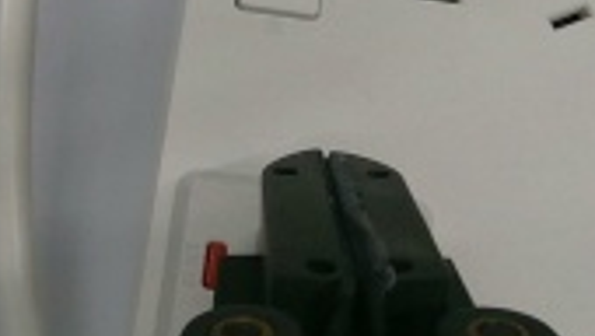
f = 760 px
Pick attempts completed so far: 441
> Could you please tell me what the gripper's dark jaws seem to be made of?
Probably black plastic or rubber.
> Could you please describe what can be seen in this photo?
A dark gripper with two closed jaws reaches up from the bottom of the view, with a small red piece to its left. Behind it is a pale, whitish surface with a few dark marks near the top edge. A blue-grey band and a lighter strip run along the left side.
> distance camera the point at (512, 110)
125 millimeters
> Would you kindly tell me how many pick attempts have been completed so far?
So far, 441 pick attempts have been completed.
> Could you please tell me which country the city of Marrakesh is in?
Morocco.
